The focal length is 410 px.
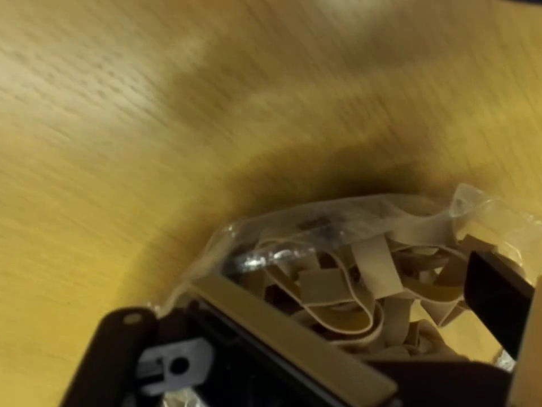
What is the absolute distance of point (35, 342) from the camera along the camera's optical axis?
0.251 meters

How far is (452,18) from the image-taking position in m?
0.141

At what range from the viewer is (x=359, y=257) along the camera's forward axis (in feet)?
0.539

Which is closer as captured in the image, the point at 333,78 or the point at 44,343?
the point at 333,78

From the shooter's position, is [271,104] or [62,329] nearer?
[271,104]

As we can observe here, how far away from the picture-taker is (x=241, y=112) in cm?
15.8

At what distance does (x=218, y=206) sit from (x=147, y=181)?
3.3cm

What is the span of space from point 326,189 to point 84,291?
14.0cm

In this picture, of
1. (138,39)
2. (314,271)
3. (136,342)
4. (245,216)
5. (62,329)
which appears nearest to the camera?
(136,342)

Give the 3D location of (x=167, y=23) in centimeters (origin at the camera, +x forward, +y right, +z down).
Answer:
(13.5, -3.3, -5.8)

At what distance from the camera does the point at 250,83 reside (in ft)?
0.494

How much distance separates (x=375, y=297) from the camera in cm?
16.2

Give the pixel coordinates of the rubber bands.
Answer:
[325,285]

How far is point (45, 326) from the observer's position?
0.241 metres

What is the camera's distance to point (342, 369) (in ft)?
0.262

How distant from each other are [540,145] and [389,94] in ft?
0.262

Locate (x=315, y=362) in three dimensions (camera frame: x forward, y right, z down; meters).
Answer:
(0.083, 0.009, 0.032)

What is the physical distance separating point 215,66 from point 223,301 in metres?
0.081
